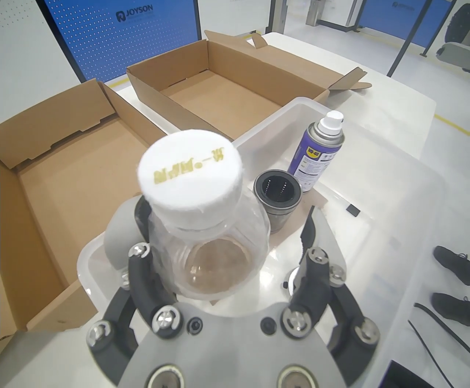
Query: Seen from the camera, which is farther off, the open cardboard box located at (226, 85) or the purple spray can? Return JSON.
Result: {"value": "open cardboard box"}
